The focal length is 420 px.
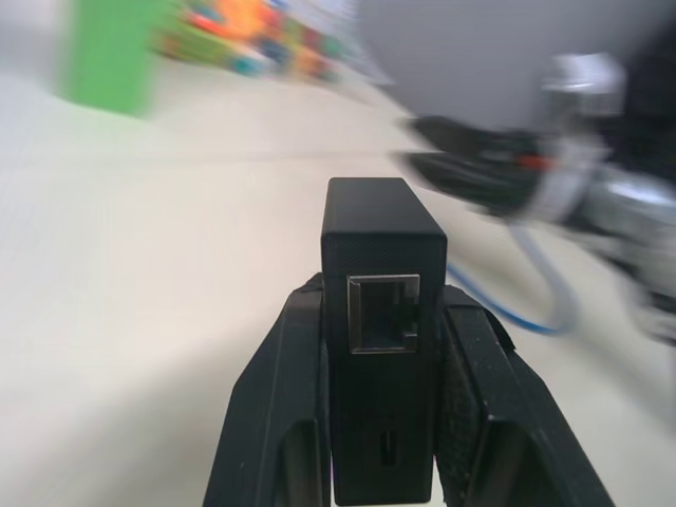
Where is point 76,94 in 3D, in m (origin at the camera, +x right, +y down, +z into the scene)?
(-0.179, -0.111, 0.282)

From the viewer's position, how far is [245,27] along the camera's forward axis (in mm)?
462

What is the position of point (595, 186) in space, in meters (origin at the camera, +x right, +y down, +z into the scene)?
(0.172, -0.046, 0.276)

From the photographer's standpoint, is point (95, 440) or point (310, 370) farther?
point (95, 440)

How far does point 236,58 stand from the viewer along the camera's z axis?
1.532ft

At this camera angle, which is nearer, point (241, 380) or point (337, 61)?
point (241, 380)

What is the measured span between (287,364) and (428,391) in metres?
0.03

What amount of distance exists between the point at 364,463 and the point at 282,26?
1.726 ft

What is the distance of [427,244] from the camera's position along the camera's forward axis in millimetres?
72

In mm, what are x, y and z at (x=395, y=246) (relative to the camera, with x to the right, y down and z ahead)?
(10, -2, 72)

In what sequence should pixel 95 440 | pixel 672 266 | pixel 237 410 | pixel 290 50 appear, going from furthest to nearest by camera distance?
pixel 290 50, pixel 672 266, pixel 95 440, pixel 237 410

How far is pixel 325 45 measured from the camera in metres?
0.56

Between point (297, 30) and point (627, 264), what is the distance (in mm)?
442

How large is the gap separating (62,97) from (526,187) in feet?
1.06

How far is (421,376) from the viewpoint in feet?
0.24

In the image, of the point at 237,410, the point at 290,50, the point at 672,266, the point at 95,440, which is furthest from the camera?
the point at 290,50

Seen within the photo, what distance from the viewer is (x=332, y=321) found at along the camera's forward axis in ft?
0.24

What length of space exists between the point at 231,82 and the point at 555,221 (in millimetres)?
345

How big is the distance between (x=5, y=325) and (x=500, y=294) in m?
0.34

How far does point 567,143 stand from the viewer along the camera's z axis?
272 millimetres

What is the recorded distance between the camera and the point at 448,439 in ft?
0.23

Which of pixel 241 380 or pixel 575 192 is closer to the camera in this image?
pixel 241 380

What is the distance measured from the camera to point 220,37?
1.451 ft
